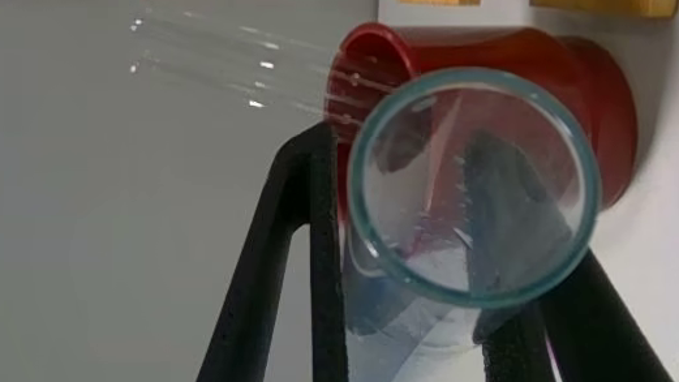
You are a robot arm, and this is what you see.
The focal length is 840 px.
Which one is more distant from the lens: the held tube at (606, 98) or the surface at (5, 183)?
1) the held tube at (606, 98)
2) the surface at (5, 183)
2
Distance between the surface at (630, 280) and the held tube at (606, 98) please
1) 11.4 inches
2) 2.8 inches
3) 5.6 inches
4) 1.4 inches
2
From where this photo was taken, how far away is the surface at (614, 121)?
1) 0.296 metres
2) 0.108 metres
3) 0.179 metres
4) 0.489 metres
1
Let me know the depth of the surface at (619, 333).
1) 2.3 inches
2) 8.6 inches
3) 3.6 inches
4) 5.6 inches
3
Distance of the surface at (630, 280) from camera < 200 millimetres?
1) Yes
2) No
2
